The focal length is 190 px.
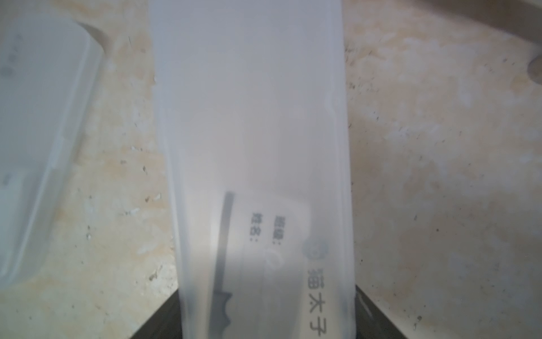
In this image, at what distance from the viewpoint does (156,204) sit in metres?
0.12

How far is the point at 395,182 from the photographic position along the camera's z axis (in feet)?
0.35

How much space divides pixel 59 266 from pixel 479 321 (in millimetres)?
255

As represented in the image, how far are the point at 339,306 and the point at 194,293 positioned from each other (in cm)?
5.9

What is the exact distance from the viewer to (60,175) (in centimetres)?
11.6

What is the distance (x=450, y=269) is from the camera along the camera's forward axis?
110mm

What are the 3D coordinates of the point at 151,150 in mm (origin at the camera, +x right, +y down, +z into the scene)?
(-71, -15, 116)

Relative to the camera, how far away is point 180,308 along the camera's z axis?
7.9 centimetres

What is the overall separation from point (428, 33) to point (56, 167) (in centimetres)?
23.0

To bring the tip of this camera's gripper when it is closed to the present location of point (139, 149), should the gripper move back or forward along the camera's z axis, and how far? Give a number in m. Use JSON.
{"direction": "forward", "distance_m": 0.021}

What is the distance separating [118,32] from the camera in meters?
0.12

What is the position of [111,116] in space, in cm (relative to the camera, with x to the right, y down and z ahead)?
(-9.6, -3.5, 11.6)

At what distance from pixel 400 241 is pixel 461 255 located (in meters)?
0.04

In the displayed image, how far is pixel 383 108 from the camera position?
10.8 centimetres

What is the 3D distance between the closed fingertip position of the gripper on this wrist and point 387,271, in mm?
70

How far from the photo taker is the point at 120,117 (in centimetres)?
11.6

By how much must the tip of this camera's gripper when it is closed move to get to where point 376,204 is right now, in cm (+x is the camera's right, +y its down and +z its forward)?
(6.1, -3.6, 1.3)

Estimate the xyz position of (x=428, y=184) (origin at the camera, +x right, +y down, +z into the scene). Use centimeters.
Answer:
(9.2, 0.4, 10.8)

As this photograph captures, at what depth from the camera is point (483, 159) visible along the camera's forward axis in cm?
10.7

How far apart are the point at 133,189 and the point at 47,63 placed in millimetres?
89

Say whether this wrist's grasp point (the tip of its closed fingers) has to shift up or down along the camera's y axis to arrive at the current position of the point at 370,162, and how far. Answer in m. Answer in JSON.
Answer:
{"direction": "up", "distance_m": 0.059}

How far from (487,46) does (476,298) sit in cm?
13.3
